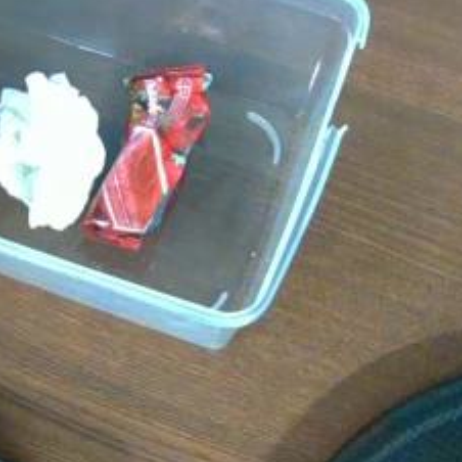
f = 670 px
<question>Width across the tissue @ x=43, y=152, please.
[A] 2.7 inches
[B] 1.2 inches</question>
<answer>A</answer>
